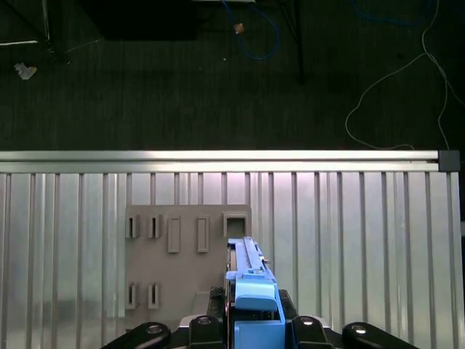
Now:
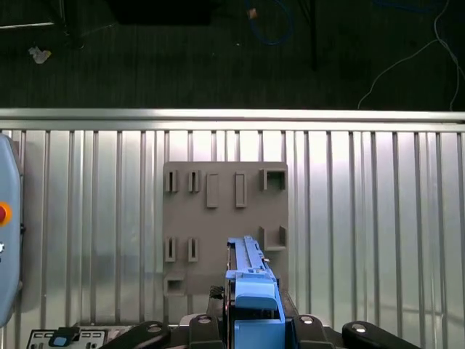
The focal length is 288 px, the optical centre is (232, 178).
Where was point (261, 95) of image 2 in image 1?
[248, 110]
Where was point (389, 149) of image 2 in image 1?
[356, 189]
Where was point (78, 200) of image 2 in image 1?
[39, 244]
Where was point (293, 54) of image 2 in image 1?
[280, 68]
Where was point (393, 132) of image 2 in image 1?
[360, 172]
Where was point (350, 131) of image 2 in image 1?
[316, 172]
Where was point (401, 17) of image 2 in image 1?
[389, 31]
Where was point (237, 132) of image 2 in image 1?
[201, 174]
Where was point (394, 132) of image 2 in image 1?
[361, 172]
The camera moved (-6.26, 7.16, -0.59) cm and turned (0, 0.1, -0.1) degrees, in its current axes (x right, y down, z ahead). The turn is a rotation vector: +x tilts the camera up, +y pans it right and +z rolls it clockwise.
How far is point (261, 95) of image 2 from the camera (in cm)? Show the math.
In image 1: (248, 110)
Lens distortion: small
Without the rotation = (248, 110) rotated by (0, -0.1, 0.1) degrees = (248, 110)
Disparity in y = 110 - 95 = 15 px
Pixels from centre = 110 - 178 = -68 px
Depth = (focal length * move down - pixels from centre * move ahead) / disparity = (288 * 7.16 - (-68) * (-0.59)) / 15 = (2062.08 - 40.12) / 15 = 2021.96 / 15 = 134.8 cm
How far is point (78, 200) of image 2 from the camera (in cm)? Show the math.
In image 1: (39, 244)
Lens distortion: small
Without the rotation = (39, 244) rotated by (0, -0.1, 0.1) degrees = (38, 244)
Disparity in y = 244 - 200 = 44 px
Pixels from centre = 244 - 178 = 66 px
Depth = (focal length * move down - pixels from centre * move ahead) / disparity = (288 * 7.16 - 66 * (-0.59)) / 44 = (2062.08 - (-38.94)) / 44 = 2101.02 / 44 = 47.8 cm
